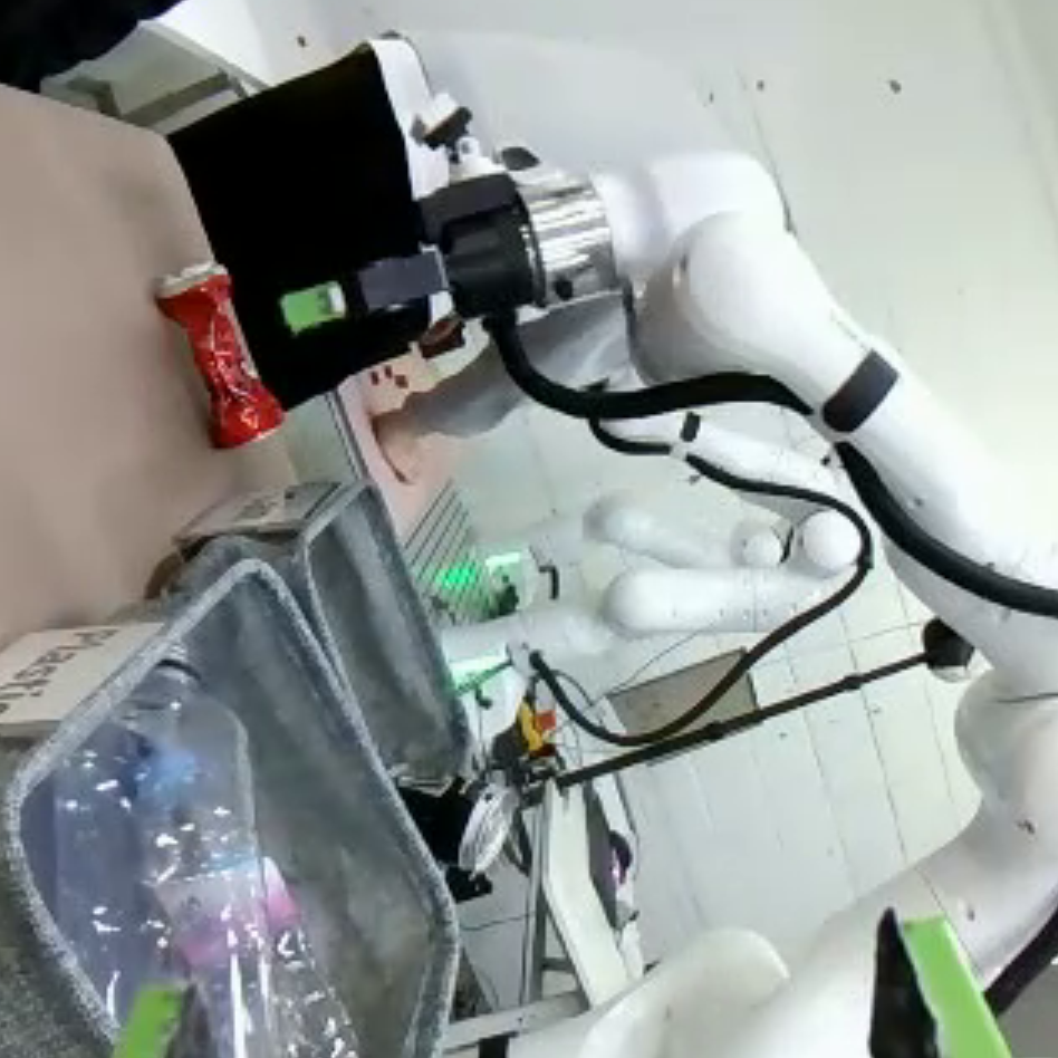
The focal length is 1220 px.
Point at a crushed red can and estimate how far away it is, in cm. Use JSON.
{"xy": [195, 306], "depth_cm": 77.5}
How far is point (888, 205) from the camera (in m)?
3.031
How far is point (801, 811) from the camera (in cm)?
359.3
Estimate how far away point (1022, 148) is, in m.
2.917
